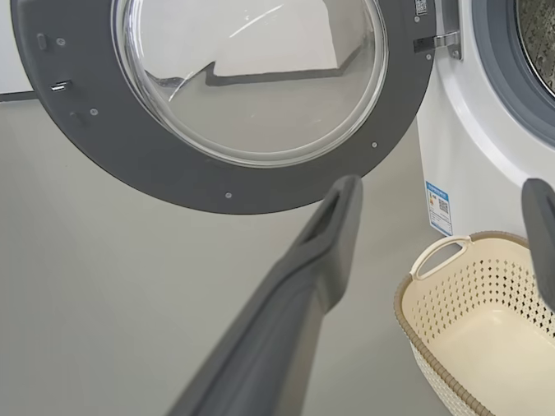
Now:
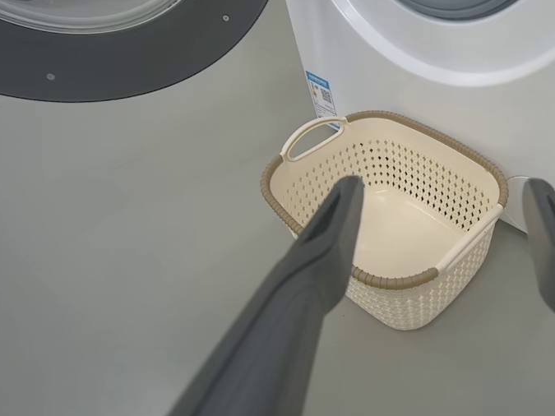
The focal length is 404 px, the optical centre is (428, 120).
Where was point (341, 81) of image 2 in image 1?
[463, 197]
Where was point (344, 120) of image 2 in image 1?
[468, 239]
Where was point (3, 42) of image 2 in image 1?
[200, 171]
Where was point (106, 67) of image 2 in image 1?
[274, 190]
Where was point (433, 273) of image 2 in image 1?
out of view
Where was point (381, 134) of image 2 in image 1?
[502, 254]
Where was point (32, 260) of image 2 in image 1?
[172, 354]
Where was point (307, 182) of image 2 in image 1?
[430, 299]
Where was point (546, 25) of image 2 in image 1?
out of view
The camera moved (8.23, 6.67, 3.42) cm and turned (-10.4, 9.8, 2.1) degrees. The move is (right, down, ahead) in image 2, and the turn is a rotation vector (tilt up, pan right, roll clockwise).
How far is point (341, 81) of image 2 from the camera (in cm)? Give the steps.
Match in image 1: (463, 197)
Lens distortion: small
Corrected for the turn = (463, 197) rotated by (10.4, -9.8, -2.1) degrees = (395, 123)
Shift in x = 395 − 341 = 54 px
Pixels from centre = 395 − 428 = -33 px
Depth = (focal length × move right − pixels from centre × move ahead) ÷ shift = (404 × 8.23 − (-33) × 3.42) ÷ 54 = (3324.92 − (-112.86)) ÷ 54 = 3437.78 ÷ 54 = 63.7 cm
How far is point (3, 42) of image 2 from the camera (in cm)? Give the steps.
Match in image 1: (200, 171)
Lens distortion: too large to triangulate
Depth ≈ 37.3 cm
